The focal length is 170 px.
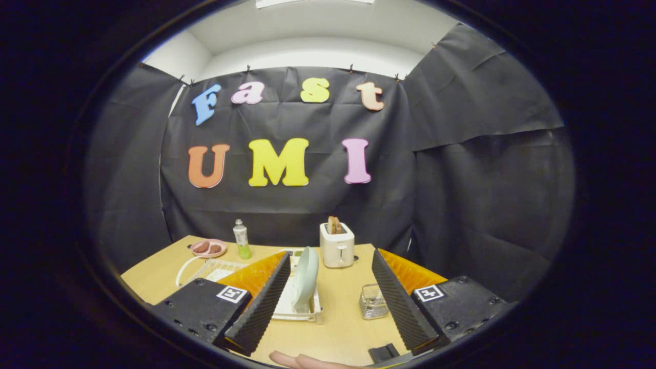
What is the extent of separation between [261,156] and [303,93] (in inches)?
22.18

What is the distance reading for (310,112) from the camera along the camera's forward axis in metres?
0.931

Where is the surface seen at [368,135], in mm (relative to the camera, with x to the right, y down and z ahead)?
(226, -389, 988)

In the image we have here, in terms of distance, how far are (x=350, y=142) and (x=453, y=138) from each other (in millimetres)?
609

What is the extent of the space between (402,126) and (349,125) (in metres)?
0.392

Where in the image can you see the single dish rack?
(301, 313)

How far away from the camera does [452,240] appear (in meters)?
0.618

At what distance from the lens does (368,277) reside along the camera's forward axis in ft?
1.727

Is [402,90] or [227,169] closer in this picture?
[227,169]

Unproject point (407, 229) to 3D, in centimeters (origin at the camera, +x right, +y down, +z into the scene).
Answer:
(51.2, 32.6, 101.5)

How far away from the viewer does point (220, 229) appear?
0.786 metres

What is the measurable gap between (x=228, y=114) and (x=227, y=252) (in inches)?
36.64

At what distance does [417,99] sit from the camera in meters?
0.887

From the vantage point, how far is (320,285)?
47.1 centimetres

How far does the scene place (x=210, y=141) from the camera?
2.534ft

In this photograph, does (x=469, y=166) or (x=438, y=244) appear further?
(x=438, y=244)

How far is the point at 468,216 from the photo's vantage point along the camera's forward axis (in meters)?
0.541

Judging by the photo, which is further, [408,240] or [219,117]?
[408,240]
